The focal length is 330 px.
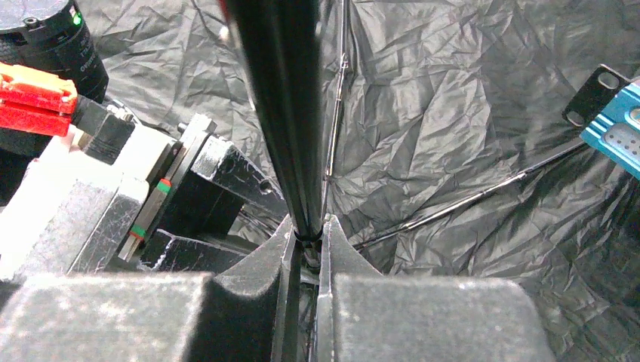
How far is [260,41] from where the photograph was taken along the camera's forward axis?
39 mm

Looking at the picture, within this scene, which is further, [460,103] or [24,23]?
[460,103]

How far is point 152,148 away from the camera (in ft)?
0.469

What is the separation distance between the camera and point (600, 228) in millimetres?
318

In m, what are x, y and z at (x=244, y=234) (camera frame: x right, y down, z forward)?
(-0.082, 0.055, 0.331)

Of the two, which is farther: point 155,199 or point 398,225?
point 398,225

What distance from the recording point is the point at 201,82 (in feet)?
1.152

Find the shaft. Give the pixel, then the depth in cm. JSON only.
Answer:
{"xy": [283, 113], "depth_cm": 5.2}

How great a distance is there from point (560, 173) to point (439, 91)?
0.147 meters

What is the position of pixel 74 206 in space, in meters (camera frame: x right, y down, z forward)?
(-0.077, 0.008, 0.099)

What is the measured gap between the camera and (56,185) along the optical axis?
100 mm

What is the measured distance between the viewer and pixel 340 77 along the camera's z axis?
35.9cm

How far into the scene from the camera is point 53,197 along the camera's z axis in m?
0.098

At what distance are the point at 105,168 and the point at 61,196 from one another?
14mm

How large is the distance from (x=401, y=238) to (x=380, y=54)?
0.203 metres

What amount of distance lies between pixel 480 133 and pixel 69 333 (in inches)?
14.26

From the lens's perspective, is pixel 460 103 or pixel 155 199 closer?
pixel 155 199

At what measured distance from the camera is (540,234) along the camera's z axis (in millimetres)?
317
